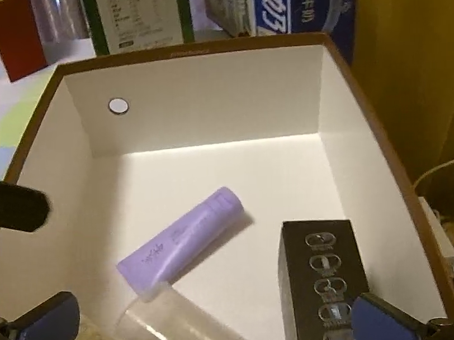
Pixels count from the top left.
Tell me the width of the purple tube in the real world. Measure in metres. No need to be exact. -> 0.03 meters
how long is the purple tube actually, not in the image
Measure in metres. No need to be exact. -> 0.11 meters
